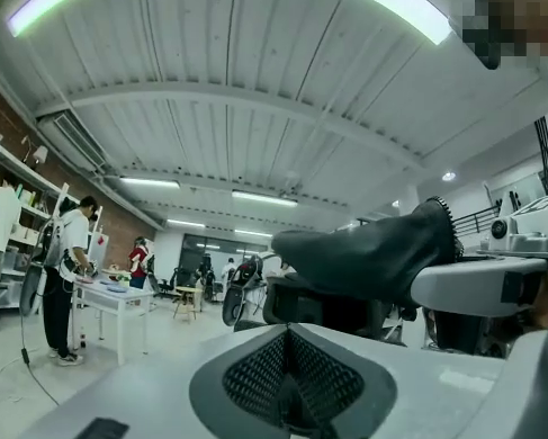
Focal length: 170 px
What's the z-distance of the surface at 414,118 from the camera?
5 feet

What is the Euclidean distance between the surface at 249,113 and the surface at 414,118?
6 feet

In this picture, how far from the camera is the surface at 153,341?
6 feet

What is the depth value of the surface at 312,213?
14 feet

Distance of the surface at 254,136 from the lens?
7 feet

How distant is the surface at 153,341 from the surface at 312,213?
14 feet

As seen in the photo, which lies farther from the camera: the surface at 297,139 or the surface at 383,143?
The surface at 297,139

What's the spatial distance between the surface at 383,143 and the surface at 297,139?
4 feet

